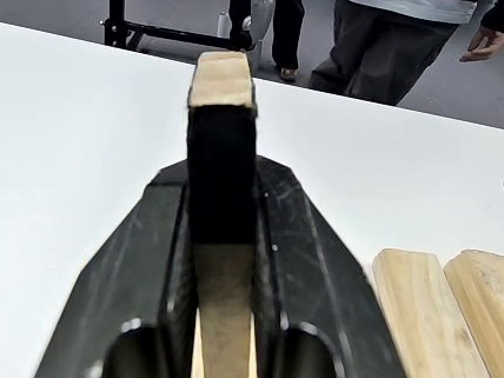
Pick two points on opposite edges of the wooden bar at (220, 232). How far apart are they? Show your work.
Real size ≈ 1.2 cm
Edge pixels: (191, 232), (255, 232)
Size in the image = 255 - 191 = 64 px
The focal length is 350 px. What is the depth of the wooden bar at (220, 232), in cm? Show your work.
Depth = focal length × real size / size in the image = 350 × 1.2 / 64 = 6.6 cm
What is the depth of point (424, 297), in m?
0.20
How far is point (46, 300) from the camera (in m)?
0.18
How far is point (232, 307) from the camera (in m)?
0.08
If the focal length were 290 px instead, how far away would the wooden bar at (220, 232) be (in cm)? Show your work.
Depth = focal length × real size / size in the image = 290 × 1.2 / 64 = 5.4 cm
